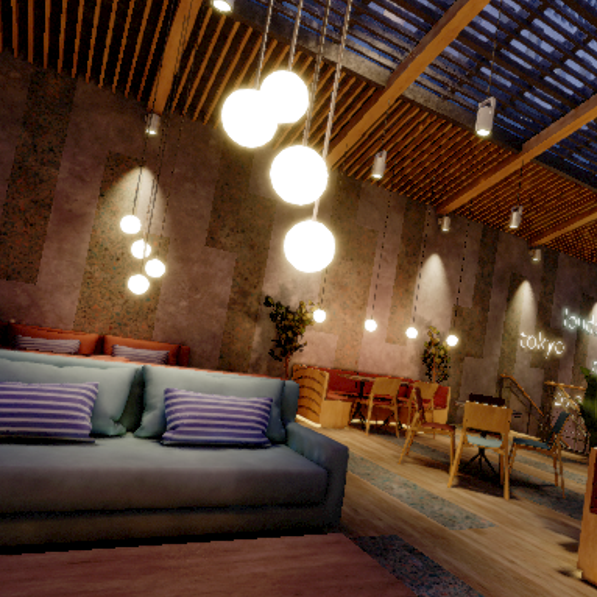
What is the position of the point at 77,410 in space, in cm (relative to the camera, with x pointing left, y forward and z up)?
(117, 287, -61)

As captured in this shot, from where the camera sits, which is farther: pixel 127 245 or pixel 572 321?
pixel 572 321

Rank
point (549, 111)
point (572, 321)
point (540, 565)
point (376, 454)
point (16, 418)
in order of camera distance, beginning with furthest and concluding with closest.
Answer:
point (572, 321) → point (549, 111) → point (376, 454) → point (540, 565) → point (16, 418)

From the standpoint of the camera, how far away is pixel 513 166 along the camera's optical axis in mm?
8053

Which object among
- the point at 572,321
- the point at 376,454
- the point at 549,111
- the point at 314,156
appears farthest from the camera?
the point at 572,321

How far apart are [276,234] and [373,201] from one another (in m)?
2.00

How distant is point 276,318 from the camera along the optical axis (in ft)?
26.3

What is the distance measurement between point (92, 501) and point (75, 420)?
54 centimetres

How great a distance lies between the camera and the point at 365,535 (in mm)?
3198

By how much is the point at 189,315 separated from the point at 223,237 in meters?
1.31

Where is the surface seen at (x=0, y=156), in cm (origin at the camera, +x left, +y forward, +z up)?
(367, 691, 177)

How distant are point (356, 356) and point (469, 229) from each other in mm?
3682

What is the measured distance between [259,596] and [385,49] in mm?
6447

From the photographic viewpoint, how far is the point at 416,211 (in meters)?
9.46

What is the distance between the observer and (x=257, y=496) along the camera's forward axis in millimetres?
2771

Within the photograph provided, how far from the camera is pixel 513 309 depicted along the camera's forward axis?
10.5m

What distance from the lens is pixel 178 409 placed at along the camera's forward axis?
123 inches

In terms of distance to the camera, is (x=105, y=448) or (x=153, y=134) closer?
(x=105, y=448)

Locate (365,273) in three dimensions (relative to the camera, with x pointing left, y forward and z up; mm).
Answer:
(-1258, 8985, 448)

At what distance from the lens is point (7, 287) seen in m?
6.91

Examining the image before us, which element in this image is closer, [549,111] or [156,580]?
[156,580]

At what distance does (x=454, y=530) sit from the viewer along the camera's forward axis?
3459 mm

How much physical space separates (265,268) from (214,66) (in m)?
2.97
